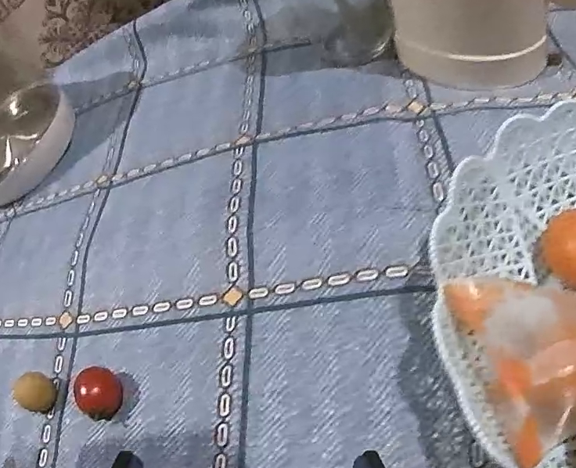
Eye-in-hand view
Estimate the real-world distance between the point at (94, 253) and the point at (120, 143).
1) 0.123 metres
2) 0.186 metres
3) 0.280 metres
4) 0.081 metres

1

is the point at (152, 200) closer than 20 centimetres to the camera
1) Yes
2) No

2

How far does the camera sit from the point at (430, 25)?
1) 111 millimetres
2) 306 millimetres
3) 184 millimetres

2

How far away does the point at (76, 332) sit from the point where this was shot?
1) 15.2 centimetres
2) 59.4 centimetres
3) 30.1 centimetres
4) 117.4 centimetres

3

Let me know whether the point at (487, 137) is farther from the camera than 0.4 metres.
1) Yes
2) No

2

